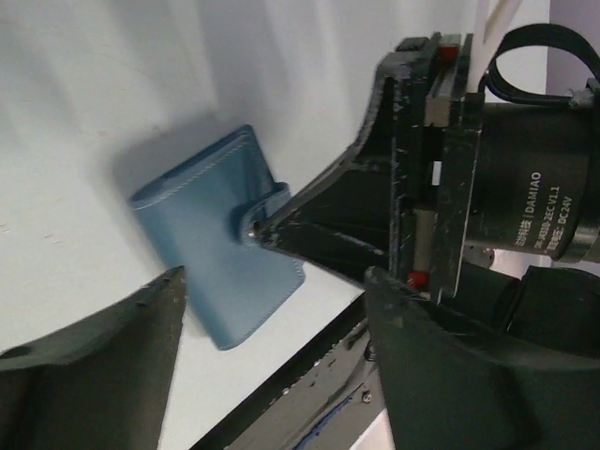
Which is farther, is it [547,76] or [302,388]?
[547,76]

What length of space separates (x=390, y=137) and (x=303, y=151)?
107 mm

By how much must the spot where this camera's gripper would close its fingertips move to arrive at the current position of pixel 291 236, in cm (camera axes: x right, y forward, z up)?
(0.5, 5.8, 1.3)

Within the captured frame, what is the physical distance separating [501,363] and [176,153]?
0.174m

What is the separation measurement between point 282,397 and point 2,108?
0.247m

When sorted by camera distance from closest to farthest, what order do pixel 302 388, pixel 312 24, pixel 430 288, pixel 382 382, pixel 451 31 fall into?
pixel 382 382 → pixel 430 288 → pixel 312 24 → pixel 302 388 → pixel 451 31

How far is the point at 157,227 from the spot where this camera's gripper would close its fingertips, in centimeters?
7.2

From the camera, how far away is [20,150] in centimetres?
15.4

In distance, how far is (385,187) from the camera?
17.0cm

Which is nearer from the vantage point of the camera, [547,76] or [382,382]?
[382,382]

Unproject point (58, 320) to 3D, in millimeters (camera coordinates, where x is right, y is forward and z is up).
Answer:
(-111, 178, -44)

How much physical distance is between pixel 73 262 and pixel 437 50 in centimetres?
17.3

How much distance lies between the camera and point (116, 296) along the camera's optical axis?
7.66 inches

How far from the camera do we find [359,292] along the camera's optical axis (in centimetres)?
33.1

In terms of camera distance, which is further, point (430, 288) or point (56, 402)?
point (430, 288)

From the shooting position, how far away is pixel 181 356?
22.8 cm

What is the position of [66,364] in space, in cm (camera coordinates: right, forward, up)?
(-3.9, 6.4, -2.3)

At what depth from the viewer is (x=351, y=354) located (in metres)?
0.337

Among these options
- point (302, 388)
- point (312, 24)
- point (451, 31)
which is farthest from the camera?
point (451, 31)

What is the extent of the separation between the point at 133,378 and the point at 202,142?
141 millimetres

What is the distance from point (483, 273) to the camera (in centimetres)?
36.9

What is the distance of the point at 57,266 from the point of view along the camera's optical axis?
0.568 ft

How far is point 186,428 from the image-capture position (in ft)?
0.795

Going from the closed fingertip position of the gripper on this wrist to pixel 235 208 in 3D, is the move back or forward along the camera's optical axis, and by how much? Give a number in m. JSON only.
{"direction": "forward", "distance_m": 0.063}

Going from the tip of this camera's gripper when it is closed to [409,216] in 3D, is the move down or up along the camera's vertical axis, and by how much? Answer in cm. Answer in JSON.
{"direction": "up", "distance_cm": 2.3}

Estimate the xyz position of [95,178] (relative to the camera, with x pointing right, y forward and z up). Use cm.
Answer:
(-9.2, 17.6, 2.1)
